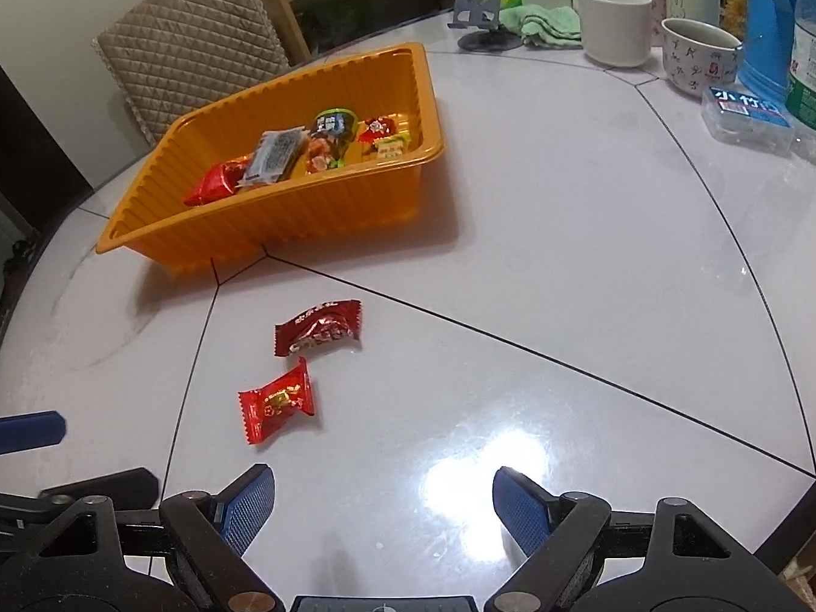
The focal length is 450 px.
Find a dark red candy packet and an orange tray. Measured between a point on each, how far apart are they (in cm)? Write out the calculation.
Dark red candy packet: at (332, 320), depth ≈ 26.5 cm
Orange tray: at (369, 195), depth ≈ 28.6 cm
Offset in the image plane ≈ 8.9 cm
Depth offset = 28.6 - 26.5 = 2.1 cm
Distance = √(offset in the image plane² + depth offset²) = √(8.9² + 2.1²) = 9.1 cm
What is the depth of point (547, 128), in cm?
33.6
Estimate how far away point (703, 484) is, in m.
0.176
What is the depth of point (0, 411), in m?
0.357
